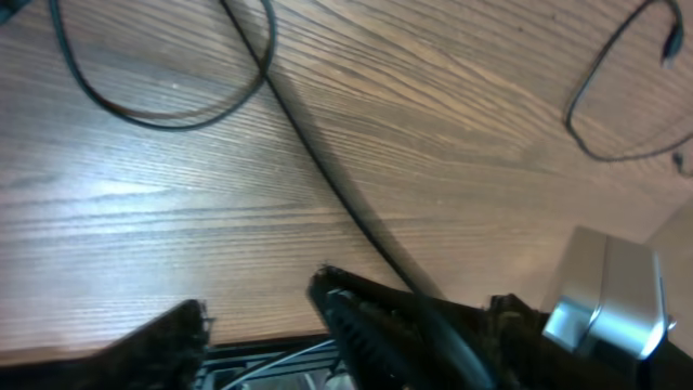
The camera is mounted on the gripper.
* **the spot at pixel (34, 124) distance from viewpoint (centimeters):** 20.9
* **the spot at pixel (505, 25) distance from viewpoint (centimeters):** 29.2
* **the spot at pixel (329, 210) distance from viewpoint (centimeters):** 34.2
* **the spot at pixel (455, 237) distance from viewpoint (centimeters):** 45.1
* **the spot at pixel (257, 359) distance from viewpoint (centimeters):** 41.1
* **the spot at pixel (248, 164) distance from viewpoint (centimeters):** 27.9
